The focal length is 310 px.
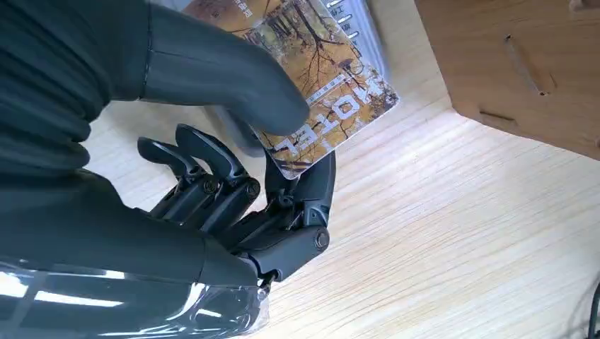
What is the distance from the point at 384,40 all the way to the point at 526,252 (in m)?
0.213

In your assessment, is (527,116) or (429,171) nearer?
(527,116)

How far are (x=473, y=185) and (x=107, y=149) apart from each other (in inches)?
9.32

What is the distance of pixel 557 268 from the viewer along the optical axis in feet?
0.862

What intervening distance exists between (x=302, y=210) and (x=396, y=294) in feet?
0.535

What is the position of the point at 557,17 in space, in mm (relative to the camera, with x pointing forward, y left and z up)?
(97, -82, 50)

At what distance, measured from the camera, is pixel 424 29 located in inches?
6.69

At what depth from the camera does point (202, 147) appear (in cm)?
14.3

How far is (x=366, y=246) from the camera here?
221 millimetres

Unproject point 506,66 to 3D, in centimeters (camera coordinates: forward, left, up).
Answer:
(13.0, -8.8, 4.5)

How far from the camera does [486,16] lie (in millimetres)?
125

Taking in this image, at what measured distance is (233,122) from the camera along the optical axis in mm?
175

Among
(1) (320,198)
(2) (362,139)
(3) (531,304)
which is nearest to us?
(1) (320,198)

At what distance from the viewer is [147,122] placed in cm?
17.2

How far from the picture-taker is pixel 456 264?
242 millimetres

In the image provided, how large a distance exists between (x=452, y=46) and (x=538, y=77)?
0.051 m

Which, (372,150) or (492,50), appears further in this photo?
(372,150)
